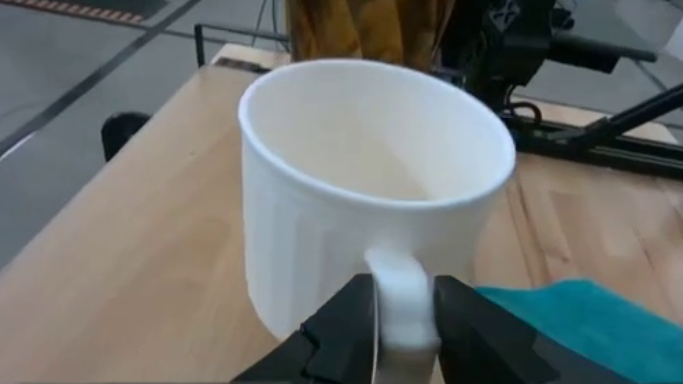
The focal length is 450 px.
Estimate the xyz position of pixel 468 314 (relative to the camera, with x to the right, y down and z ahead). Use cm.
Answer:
(2.3, 2.2, 7.9)

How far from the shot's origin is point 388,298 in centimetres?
10.5

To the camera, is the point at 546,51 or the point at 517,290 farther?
the point at 546,51

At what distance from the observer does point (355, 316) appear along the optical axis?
7.9 cm

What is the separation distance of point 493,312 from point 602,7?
48.40 inches

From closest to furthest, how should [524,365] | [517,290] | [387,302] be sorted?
[524,365], [387,302], [517,290]

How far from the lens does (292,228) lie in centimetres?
12.9

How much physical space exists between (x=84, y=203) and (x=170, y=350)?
0.593 ft

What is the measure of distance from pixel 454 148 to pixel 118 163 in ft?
1.313

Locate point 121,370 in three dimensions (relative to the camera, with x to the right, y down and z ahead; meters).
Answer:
(-0.148, 0.121, 0.299)

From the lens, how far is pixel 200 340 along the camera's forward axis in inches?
12.72

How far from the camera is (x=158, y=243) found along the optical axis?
1.275 ft

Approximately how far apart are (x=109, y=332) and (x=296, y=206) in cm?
26.6

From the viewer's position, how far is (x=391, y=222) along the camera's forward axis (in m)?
0.119

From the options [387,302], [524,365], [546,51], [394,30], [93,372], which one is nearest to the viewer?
[524,365]

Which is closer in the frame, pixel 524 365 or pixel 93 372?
pixel 524 365

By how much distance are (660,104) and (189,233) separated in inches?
23.32

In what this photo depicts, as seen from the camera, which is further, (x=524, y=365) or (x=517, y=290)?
(x=517, y=290)

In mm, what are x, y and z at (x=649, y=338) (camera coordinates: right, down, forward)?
(277, 131, 376)

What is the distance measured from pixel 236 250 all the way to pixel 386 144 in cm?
25.0

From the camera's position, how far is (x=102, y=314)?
33.0 centimetres

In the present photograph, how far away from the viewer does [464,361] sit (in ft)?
0.255

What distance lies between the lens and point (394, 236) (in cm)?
12.2
